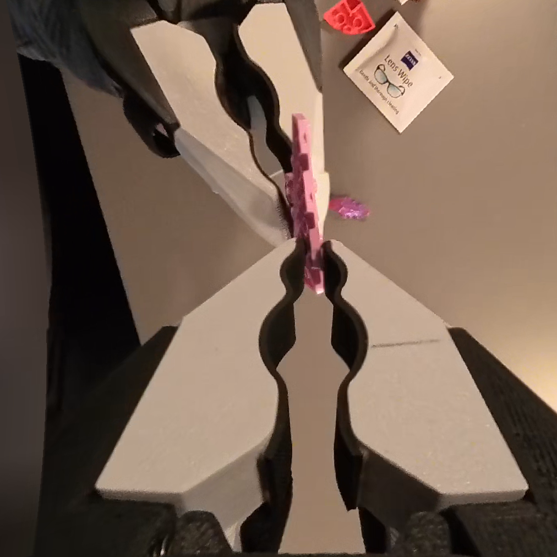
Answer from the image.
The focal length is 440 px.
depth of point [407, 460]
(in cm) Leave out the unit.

6.7

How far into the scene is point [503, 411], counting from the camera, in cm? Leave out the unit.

7.3

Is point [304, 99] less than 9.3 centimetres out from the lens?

Nope.

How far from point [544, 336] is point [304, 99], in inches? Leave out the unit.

10.0

